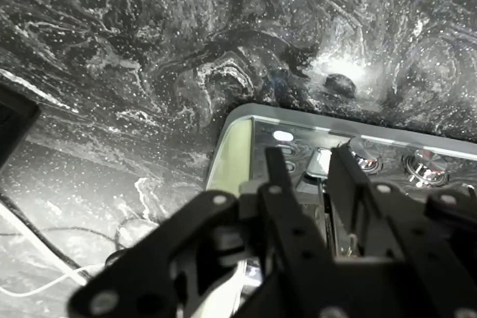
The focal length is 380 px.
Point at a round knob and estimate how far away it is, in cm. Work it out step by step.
Location: (365, 152)
Edges: (355, 137), (376, 169)
Span in pixels = √((376 - 355)² + (169 - 137)²) = 38 px
Physical span ≈ 3.1 cm
Distance from the camera = focal length × physical span / span in pixels = 380 × 3.1 / 38 = 31.0 cm
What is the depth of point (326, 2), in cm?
28.5
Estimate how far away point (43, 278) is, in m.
0.596
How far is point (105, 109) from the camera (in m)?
0.366
